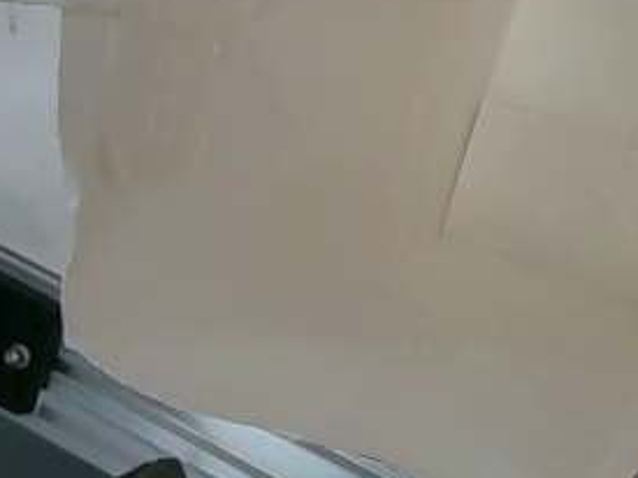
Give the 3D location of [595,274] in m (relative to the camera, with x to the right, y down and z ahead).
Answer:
(0.126, 0.016, 0.407)

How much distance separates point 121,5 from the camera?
0.19 m

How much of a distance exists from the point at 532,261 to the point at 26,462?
12.66 inches

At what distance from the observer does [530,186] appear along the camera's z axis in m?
0.42

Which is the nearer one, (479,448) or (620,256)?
(479,448)

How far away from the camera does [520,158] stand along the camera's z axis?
0.42 m

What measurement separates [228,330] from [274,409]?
1.22 inches

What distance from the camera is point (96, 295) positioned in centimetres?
19.4

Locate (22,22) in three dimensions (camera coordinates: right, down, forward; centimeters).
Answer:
(-15.3, -11.2, 52.1)

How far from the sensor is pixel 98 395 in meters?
0.52

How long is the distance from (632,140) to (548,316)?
0.09m

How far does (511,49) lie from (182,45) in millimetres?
232

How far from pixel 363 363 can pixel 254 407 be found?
0.123 ft

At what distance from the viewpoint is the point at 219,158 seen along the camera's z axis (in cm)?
24.3

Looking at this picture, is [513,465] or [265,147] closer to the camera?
[513,465]

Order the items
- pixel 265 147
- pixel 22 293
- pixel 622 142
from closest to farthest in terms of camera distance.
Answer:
pixel 265 147 < pixel 622 142 < pixel 22 293

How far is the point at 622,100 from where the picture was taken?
1.297ft

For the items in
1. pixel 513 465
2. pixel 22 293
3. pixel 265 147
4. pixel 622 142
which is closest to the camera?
pixel 513 465

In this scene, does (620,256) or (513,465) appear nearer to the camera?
(513,465)

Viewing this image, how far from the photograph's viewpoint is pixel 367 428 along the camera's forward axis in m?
0.18

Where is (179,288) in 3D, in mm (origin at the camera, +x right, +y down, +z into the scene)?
(-30, 12, 210)

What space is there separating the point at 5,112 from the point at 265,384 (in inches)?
15.20

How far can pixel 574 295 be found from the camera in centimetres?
41.1
